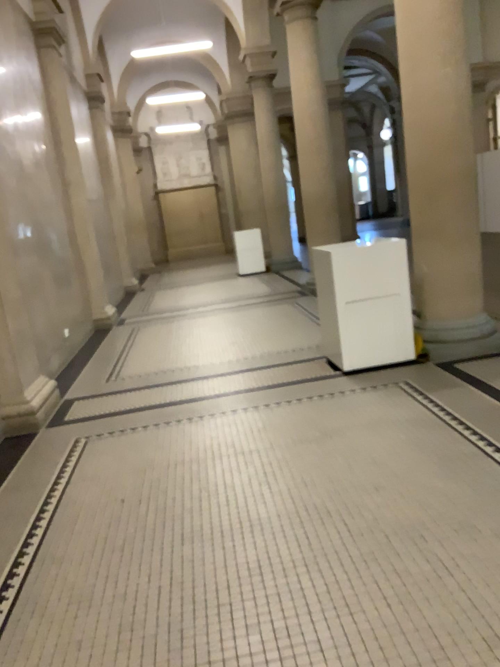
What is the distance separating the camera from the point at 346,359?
4469mm

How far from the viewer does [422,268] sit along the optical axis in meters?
4.58

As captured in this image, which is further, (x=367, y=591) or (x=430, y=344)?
(x=430, y=344)

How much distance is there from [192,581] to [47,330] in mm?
3357

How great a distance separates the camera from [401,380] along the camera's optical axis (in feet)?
13.7

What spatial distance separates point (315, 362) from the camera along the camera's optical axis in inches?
190

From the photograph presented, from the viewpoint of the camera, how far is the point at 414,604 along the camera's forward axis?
74.8 inches

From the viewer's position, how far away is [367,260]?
4.34 meters

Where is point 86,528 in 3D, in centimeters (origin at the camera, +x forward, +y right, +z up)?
(271, -79, -95)

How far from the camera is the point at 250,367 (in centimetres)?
493

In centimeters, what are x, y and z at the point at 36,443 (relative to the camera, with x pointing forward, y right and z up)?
(394, -150, -78)

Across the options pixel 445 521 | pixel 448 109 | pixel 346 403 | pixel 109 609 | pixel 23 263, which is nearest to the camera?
pixel 109 609

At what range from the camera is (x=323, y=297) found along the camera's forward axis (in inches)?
179

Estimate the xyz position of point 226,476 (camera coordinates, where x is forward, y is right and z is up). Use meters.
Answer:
(3.01, -0.13, -0.78)

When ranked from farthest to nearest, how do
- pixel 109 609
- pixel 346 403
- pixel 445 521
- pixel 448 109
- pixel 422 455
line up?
pixel 448 109 → pixel 346 403 → pixel 422 455 → pixel 445 521 → pixel 109 609

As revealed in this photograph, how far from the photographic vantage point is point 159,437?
3.71 m

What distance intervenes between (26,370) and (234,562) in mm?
2806

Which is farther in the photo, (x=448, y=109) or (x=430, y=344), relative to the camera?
(x=430, y=344)

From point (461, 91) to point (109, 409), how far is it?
3629 mm

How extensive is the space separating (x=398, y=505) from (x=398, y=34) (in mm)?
3556

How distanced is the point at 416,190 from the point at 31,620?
3823mm

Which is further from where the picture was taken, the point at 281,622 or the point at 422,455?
the point at 422,455

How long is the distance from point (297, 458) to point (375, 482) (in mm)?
516
